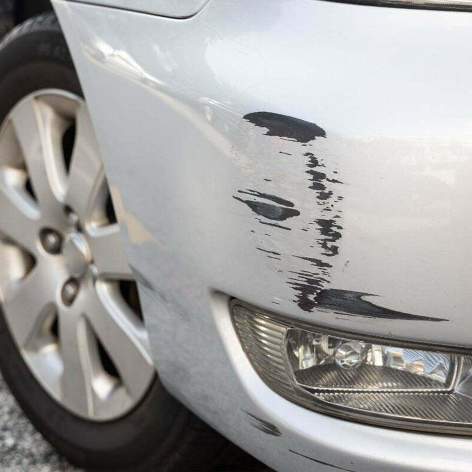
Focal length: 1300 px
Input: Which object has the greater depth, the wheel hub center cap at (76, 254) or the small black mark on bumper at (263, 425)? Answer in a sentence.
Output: The wheel hub center cap is deeper.
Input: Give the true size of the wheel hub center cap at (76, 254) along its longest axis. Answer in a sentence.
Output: I'd guess 0.06 meters.
